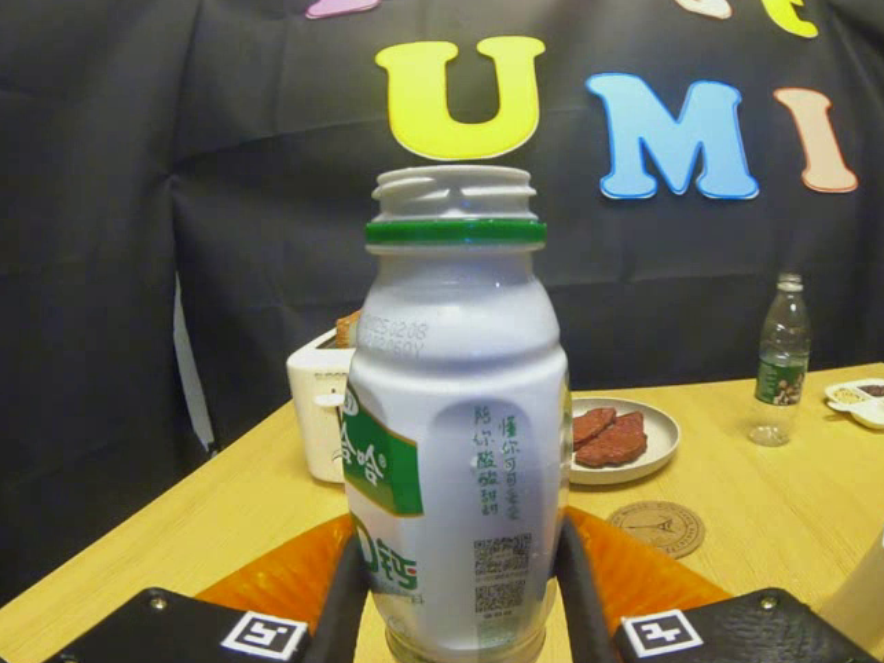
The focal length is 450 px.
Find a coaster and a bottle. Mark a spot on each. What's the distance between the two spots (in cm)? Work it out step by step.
Coaster: pixel (656, 526), depth: about 32.7 cm
Bottle: pixel (457, 440), depth: about 8.5 cm
Offset across the image: about 22.5 cm
Depth offset = 32.7 - 8.5 = 24.2 cm
Total distance = sqrt(offset across the image^2 + depth offset^2) = sqrt(22.5^2 + 24.2^2) = 33.0 cm
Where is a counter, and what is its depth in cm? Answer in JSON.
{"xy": [788, 512], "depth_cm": 30.0}
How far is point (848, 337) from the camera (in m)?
0.76
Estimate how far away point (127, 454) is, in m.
0.58
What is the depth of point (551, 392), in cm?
9.1
